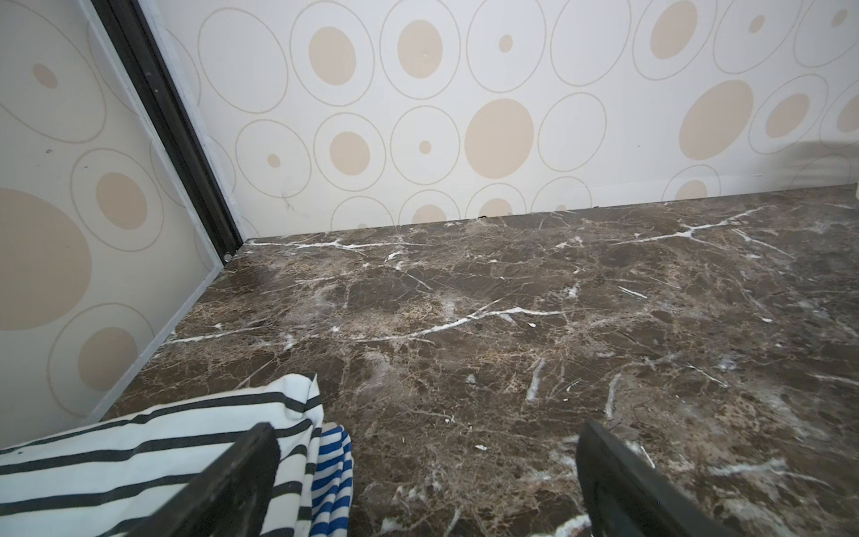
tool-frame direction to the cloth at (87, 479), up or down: down
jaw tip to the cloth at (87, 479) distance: 18.9cm
